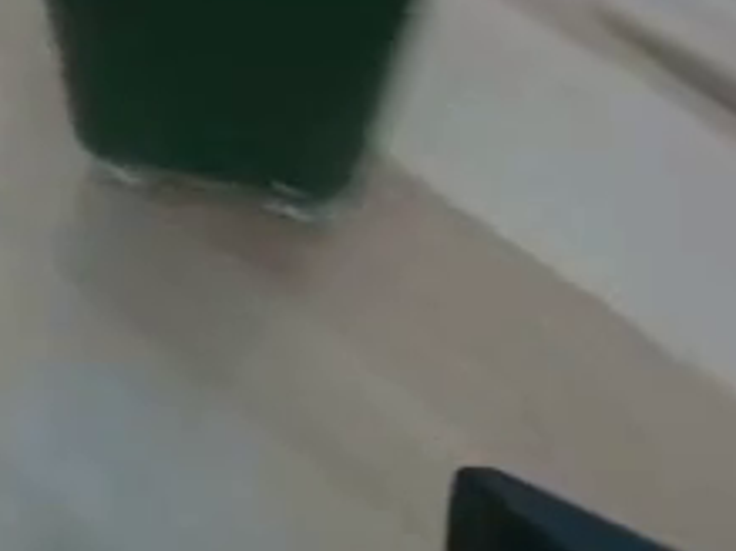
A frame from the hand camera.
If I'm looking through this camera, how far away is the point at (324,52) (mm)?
123 mm
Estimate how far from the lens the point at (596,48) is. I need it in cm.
18.0 cm
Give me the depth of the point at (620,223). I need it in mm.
172 mm
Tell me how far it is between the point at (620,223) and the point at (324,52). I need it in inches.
2.6 in
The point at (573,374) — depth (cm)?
16.5 cm
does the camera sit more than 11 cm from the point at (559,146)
Yes
